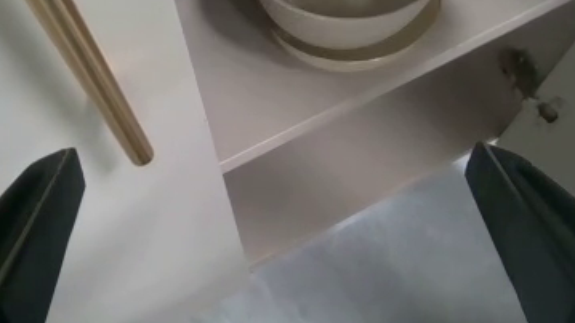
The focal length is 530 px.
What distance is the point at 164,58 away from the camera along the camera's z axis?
8.52 inches

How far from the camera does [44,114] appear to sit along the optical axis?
203 millimetres

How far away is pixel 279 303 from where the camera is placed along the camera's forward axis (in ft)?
2.385

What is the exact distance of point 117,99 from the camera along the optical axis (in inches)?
7.06

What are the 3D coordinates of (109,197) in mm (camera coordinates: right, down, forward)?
(-100, 20, 286)

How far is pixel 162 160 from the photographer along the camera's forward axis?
0.284m

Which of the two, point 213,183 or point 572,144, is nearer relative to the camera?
point 213,183

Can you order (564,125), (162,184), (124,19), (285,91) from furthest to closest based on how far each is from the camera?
(564,125) > (285,91) > (162,184) > (124,19)

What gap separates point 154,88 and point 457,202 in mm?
679

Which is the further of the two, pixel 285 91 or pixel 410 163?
pixel 410 163

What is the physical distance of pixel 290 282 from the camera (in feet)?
2.416

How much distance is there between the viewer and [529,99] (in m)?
0.672

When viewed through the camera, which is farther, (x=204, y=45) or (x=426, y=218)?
(x=426, y=218)

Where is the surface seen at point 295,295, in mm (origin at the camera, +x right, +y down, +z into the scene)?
(10, 188, 733)

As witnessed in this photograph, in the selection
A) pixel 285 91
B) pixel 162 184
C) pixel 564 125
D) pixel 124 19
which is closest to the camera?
pixel 124 19

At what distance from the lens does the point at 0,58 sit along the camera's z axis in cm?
16.9

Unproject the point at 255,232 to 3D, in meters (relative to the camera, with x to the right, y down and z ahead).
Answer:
(-0.042, 0.092, 0.671)

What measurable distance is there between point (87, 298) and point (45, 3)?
1.067 feet

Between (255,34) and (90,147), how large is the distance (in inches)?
9.39

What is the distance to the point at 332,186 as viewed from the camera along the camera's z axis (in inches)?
27.67

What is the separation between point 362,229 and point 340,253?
5.0 cm

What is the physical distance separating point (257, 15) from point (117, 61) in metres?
0.267

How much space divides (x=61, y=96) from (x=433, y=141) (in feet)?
2.018
